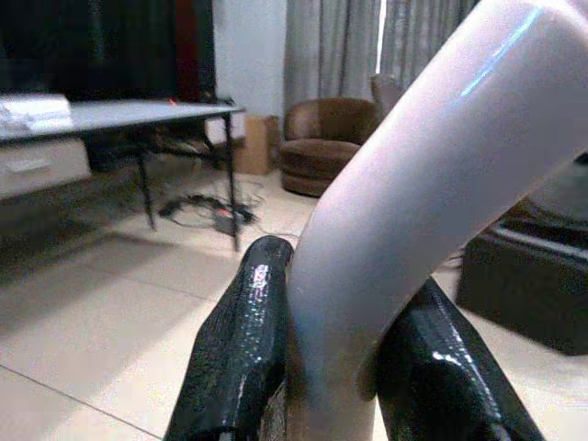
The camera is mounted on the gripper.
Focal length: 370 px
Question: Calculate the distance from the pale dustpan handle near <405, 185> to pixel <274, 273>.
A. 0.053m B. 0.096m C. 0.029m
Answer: C

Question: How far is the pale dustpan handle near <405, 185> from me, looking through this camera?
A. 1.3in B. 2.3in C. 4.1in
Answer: B

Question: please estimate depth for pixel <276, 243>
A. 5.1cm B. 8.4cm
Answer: B

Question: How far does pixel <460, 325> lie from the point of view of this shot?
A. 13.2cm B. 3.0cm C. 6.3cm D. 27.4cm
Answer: C

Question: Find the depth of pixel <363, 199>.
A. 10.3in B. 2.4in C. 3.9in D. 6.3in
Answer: B

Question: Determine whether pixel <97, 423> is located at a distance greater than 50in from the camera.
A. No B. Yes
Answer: A

